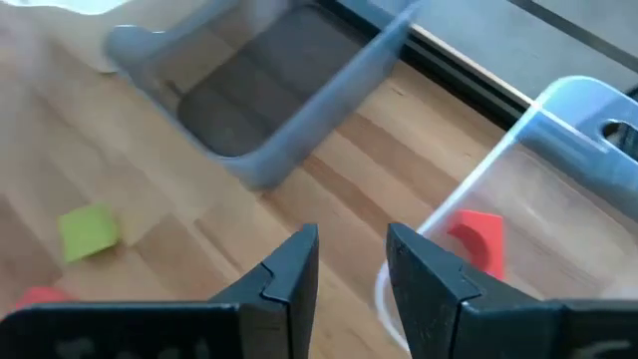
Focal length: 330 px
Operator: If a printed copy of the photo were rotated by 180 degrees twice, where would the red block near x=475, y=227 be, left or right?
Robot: right
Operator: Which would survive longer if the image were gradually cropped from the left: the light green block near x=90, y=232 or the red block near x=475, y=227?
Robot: the red block
